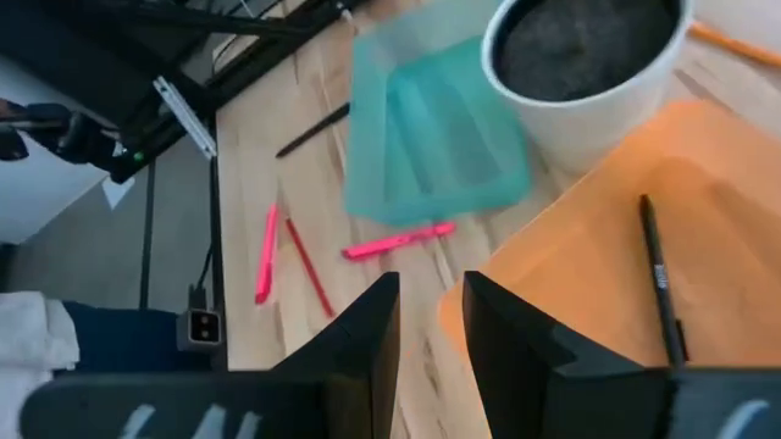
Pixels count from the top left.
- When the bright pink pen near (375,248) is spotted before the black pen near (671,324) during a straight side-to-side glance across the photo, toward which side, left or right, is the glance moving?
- right
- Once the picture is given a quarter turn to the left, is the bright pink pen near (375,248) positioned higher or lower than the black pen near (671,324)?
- lower
